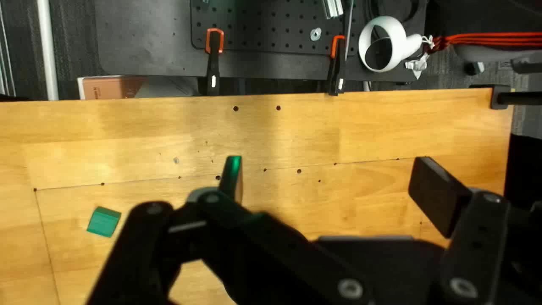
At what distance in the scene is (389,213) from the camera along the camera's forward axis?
693 millimetres

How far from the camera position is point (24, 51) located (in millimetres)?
1191

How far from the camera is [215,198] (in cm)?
11.5

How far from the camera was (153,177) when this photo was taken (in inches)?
22.72

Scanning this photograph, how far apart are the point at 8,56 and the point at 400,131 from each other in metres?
1.412

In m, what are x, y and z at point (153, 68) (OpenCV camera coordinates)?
(-0.220, -0.158, 0.575)

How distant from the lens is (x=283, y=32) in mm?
612

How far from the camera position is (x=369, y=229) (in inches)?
27.01

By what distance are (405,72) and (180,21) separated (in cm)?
48.1

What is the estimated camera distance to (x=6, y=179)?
1.724ft

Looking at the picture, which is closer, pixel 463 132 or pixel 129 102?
pixel 129 102

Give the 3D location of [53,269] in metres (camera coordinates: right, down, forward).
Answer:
(-0.393, 0.207, 0.557)

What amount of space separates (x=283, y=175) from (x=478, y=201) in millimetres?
521

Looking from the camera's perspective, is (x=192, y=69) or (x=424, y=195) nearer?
(x=424, y=195)

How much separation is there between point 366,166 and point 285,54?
29.3 cm

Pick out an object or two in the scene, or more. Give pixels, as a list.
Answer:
- white ring-shaped controller (383, 44)

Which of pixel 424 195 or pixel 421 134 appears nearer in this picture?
pixel 424 195

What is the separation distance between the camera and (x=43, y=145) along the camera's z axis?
53.2 centimetres
